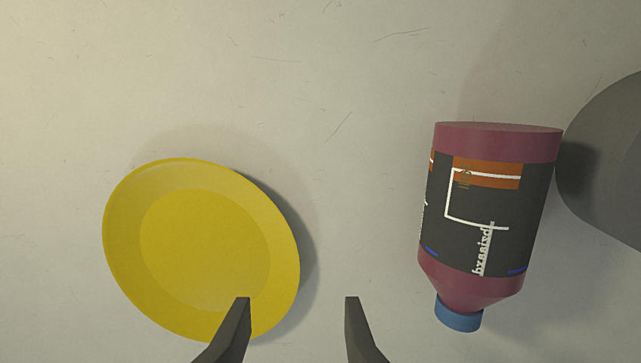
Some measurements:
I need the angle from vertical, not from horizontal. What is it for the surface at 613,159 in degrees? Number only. 0
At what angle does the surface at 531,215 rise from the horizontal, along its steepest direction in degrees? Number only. 29
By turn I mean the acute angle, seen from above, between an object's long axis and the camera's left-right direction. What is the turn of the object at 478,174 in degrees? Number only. 89
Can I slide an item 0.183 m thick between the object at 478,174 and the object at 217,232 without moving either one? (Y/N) N
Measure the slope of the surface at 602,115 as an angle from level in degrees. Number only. 90
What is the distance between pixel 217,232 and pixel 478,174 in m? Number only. 0.201
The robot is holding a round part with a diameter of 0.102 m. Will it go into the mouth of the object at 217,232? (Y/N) Y
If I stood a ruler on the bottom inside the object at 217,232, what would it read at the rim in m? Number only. 0.010
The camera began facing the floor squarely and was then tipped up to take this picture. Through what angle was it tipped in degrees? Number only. 18
